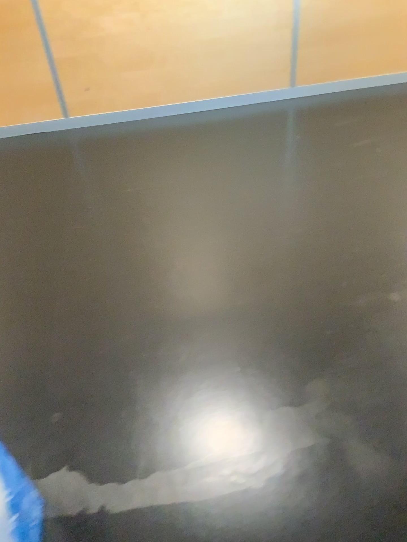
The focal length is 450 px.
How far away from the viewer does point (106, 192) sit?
8.33 feet

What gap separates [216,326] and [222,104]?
209 cm

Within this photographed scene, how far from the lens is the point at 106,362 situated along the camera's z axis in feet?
5.38

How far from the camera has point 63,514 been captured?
1.26 m

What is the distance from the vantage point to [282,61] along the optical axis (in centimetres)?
317

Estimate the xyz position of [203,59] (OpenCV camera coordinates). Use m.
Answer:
(0.01, -1.41, 3.08)

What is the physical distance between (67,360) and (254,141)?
187 cm

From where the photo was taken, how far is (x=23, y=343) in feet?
5.72

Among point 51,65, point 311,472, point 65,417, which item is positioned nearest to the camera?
point 311,472

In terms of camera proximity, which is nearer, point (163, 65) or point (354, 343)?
point (354, 343)

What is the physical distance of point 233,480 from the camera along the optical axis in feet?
4.24

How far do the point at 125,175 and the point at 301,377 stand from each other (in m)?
1.66

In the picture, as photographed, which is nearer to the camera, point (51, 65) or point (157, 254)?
point (157, 254)

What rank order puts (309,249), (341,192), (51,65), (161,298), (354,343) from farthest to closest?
(51,65) > (341,192) > (309,249) > (161,298) > (354,343)

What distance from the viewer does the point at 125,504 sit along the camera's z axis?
1.27 meters

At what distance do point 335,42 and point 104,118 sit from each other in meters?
1.71

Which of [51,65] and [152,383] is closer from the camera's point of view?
[152,383]

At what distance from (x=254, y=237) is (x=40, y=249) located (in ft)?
3.39

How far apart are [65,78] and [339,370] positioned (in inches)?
102

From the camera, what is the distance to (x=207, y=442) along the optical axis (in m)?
1.39

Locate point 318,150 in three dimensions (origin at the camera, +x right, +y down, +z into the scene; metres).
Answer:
(0.70, -0.70, 2.73)

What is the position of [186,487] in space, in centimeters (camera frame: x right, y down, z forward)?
(-5, 63, 129)

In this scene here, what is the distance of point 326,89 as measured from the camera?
332cm
